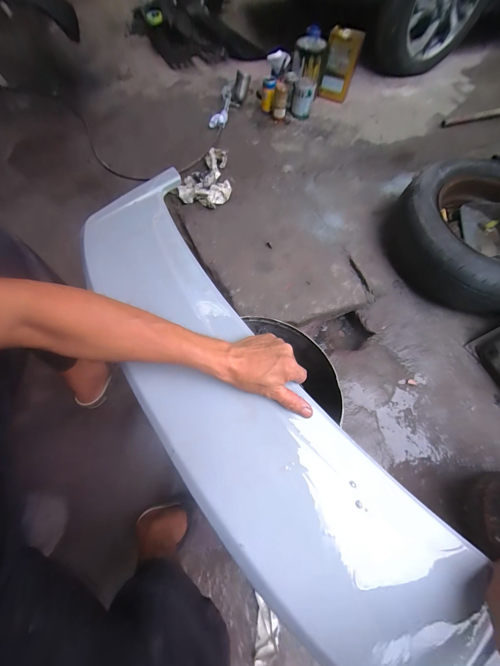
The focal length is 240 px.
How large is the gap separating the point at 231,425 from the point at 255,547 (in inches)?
5.36

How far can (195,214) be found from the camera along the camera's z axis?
1.001 metres

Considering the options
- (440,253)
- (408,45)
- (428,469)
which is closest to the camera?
(428,469)

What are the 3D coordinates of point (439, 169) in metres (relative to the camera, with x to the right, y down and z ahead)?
(0.678, -0.585, 0.874)

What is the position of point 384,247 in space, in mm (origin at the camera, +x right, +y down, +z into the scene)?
(521, -331, 951)

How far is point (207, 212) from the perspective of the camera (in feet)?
3.280

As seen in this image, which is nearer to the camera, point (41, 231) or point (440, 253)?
point (440, 253)

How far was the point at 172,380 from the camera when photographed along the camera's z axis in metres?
0.362

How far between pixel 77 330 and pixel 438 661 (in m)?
0.516

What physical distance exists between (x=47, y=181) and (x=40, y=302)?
1389 millimetres

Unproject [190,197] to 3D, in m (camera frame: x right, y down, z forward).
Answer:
(-0.248, -0.561, 1.016)

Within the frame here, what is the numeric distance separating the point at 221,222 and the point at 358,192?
2.001 feet

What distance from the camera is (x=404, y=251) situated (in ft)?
2.884

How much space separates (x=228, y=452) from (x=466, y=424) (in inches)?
31.91

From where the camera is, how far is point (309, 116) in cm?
126.7

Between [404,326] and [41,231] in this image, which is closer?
[404,326]

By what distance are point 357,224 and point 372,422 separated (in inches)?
30.18

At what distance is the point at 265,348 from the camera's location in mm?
345

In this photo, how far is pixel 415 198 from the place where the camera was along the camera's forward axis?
833 millimetres

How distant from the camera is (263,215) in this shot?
1.014 meters

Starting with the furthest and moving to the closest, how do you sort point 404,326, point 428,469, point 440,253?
1. point 404,326
2. point 440,253
3. point 428,469

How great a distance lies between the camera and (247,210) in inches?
40.22
